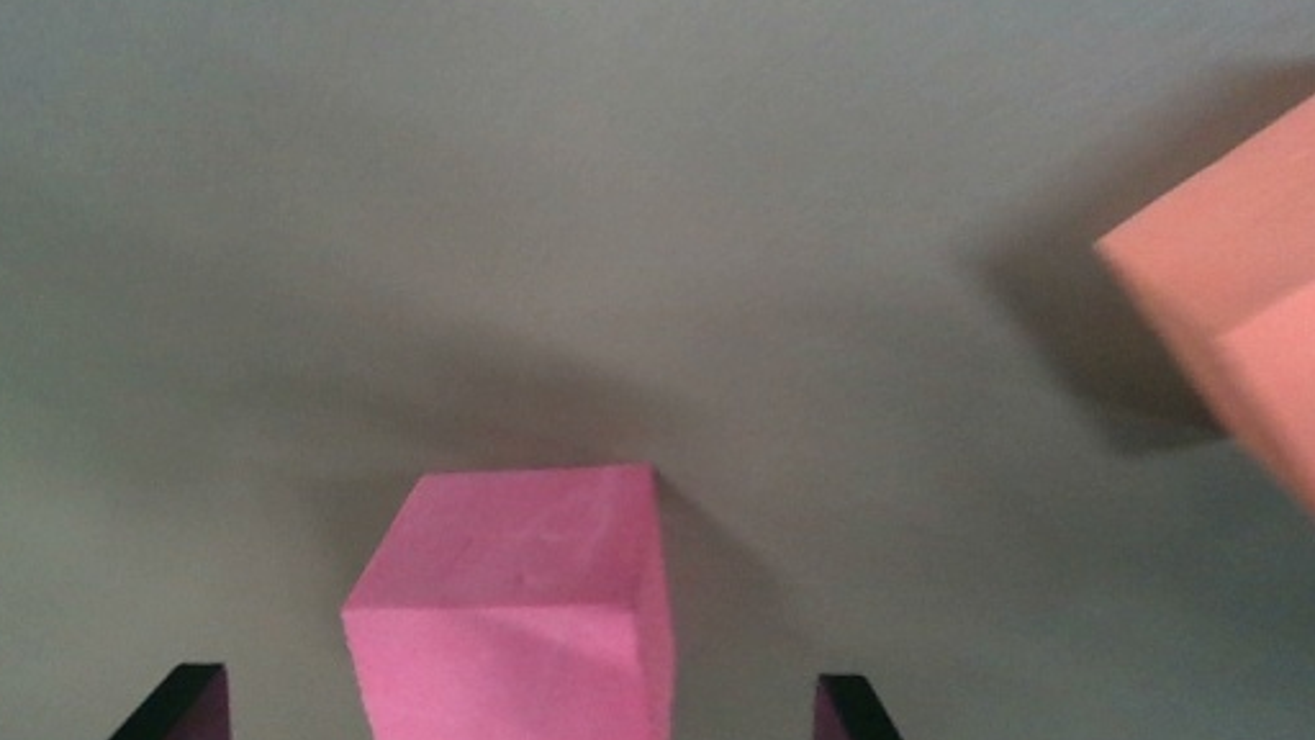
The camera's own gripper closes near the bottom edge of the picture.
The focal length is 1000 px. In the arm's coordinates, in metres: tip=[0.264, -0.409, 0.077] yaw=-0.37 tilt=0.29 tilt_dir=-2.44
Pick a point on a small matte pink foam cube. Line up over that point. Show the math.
Small matte pink foam cube: pixel (507, 617)
Where the gripper would land: (548, 638)
Error right in the picture ~ -0.008 m
Error up in the picture ~ 0.003 m
Picture right, in the arm's axes = (cos(yaw), sin(yaw)) = (cos(-0.37), sin(-0.37)) = (0.932, -0.362)
Picture up, in the arm's axes = (-sin(yaw), cos(yaw)) = (0.362, 0.932)
Move = error right * picture right + error up * picture up = -0.008 * (0.932, -0.362) + 0.003 * (0.362, 0.932) = (-0.006, 0.006) m
Target = tip + move = (0.264, -0.409) + (-0.006, 0.006) = (0.258, -0.403) m
Distance to move = sqrt((-0.006)**2 + 0.006**2) = 0.008 m
Lined up before the move (within 0.02 m)? 0.008 < 0.02, so yes
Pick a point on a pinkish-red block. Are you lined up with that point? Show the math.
Pinkish-red block: pixel (1264, 265)
Where the gripper would land: (548, 638)
Error right in the picture ~ 0.119 m
Error up in the picture ~ 0.070 m
Picture right, in the arm's axes = (cos(yaw), sin(yaw)) = (cos(-0.37), sin(-0.37)) = (0.932, -0.362)
Picture up, in the arm's axes = (-sin(yaw), cos(yaw)) = (0.362, 0.932)
Move = error right * picture right + error up * picture up = 0.119 * (0.932, -0.362) + 0.070 * (0.362, 0.932) = (0.136, 0.022) m
Target = tip + move = (0.264, -0.409) + (0.136, 0.022) = (0.400, -0.387) m
Distance to move = sqrt(0.136**2 + 0.022**2) = 0.138 m
Lined up (within 0.02 m)? 0.138 >= 0.02, so no
